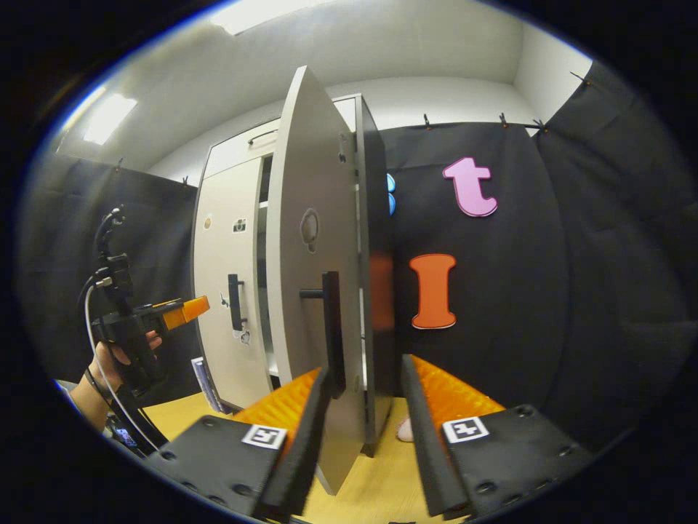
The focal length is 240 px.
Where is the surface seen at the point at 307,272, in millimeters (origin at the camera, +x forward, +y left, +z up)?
(239, 43, -12)

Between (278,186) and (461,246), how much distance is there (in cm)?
72.6

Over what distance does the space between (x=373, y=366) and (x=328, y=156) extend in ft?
1.370

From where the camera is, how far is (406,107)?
103.9 centimetres

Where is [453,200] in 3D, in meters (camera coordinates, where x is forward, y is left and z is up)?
(0.768, -0.380, 0.259)

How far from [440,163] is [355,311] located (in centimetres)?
74.7

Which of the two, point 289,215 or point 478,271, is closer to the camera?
point 289,215

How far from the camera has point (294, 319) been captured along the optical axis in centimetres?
20.3

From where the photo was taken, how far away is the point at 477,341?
70.5 centimetres

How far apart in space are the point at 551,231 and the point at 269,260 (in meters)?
0.920

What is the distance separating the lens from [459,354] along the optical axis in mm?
726

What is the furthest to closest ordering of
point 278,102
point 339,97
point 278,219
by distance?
point 278,102 > point 339,97 > point 278,219

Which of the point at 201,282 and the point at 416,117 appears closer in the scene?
the point at 201,282

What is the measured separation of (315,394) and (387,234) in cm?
53.6

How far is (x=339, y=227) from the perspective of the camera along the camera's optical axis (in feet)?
1.129

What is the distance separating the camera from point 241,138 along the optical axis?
1.736 feet

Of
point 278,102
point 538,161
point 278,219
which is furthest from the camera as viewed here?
point 278,102

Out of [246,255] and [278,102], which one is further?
[278,102]

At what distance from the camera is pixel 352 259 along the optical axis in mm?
400

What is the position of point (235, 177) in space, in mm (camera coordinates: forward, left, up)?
(514, 296, 248)

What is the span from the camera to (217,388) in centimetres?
51.8

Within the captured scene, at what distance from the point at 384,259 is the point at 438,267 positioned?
12.71 inches

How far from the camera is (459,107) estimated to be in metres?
0.928
